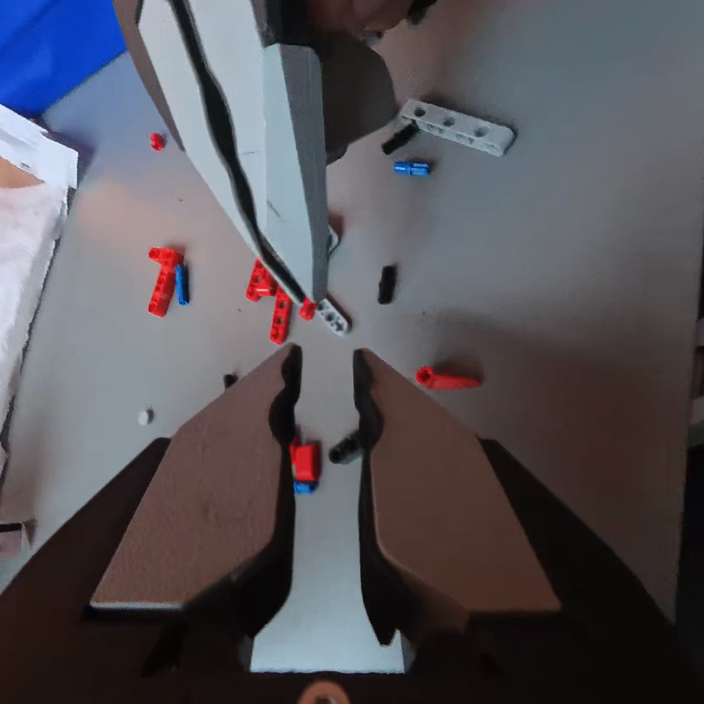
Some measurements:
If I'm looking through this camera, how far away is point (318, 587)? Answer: ~0.179 metres
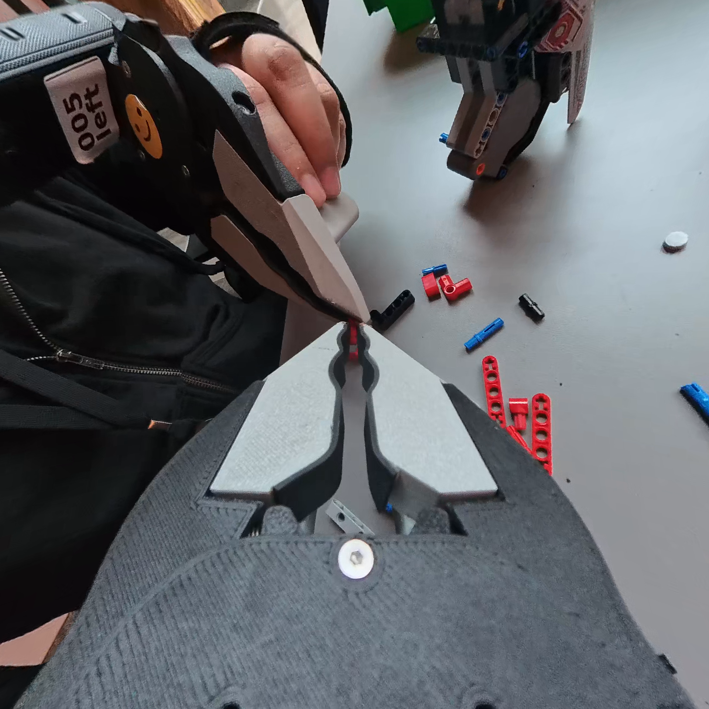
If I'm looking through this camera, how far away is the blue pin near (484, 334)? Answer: ~0.166 metres
